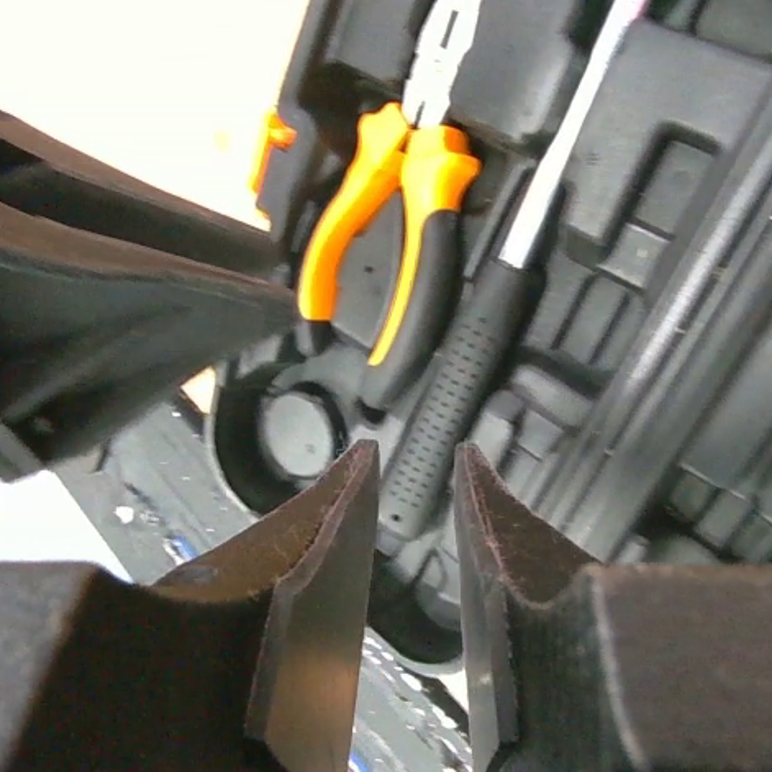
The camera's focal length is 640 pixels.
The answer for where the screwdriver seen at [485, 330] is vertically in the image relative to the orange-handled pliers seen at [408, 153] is down.
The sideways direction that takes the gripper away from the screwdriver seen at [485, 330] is left.
